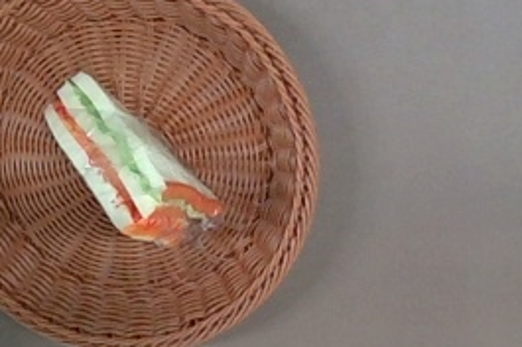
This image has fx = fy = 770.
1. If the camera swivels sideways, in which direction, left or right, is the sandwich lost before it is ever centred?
right
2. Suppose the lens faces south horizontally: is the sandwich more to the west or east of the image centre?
east
